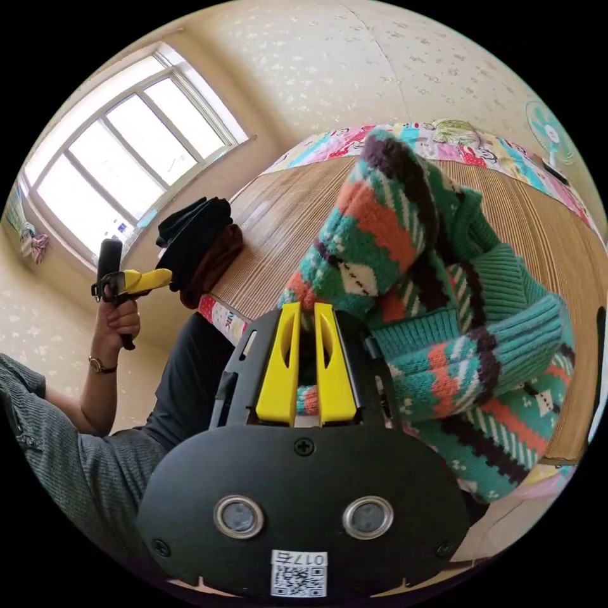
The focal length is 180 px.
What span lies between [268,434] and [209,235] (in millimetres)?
590

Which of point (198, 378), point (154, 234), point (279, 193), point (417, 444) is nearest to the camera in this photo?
point (417, 444)

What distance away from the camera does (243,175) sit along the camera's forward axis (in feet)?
4.21

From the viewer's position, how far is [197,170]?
107.6cm

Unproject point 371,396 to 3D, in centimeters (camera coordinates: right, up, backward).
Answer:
(2.7, -3.4, -6.4)

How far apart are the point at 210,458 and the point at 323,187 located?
0.73 meters

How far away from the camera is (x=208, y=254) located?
0.50m

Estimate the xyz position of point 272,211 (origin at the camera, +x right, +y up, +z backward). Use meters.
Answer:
(-0.128, 0.385, -0.617)

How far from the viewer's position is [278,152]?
1.35 m

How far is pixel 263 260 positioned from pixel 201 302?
267 millimetres

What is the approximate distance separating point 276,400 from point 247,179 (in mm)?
1838

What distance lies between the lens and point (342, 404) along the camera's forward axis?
0.205 feet

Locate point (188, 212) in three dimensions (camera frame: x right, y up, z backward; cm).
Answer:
(-53.6, 45.4, -63.5)

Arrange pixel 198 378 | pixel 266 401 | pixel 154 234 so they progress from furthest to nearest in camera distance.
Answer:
pixel 154 234 → pixel 198 378 → pixel 266 401

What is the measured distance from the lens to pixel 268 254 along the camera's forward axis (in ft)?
1.60

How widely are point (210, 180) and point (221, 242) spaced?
1.23 metres

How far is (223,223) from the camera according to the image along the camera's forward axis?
0.50 metres

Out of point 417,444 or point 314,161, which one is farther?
point 314,161

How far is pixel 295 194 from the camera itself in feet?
2.02

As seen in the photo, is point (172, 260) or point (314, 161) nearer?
point (172, 260)

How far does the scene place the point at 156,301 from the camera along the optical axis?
125.3cm

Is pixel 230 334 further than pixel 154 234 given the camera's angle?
No
